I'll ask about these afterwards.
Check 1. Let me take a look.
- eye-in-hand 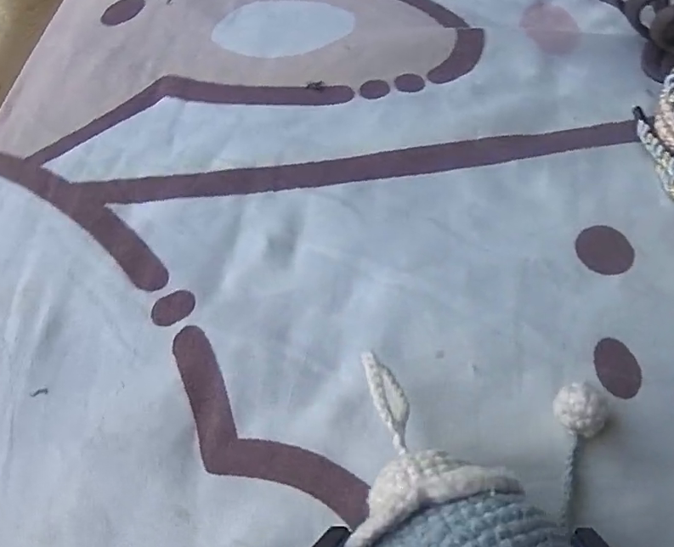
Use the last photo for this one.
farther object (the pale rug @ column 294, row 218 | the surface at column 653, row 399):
the pale rug @ column 294, row 218
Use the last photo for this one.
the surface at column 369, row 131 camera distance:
24 cm
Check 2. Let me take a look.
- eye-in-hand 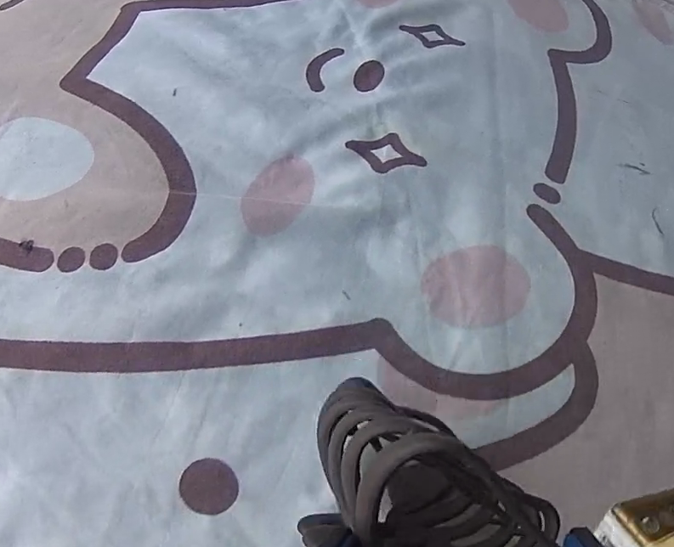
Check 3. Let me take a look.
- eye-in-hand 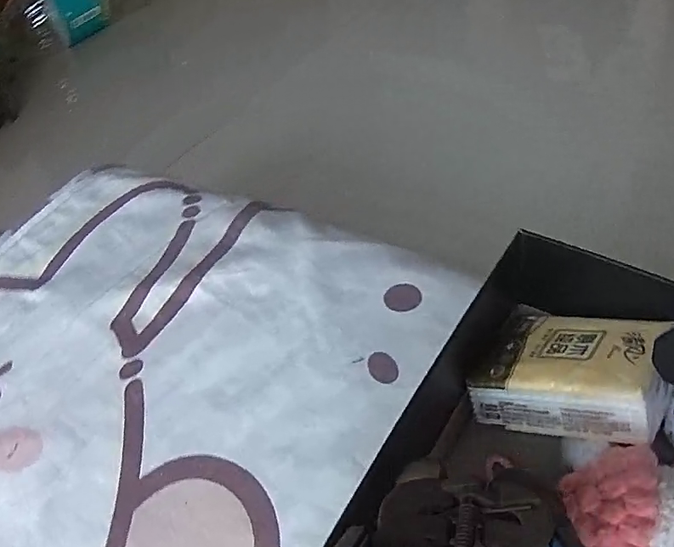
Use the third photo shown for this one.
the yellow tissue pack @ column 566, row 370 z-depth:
22 cm
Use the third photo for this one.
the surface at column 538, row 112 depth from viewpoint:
72 cm
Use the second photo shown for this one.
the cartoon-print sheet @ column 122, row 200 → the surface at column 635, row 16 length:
37 cm
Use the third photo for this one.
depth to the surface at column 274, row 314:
33 cm
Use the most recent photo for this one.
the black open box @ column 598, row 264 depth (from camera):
24 cm
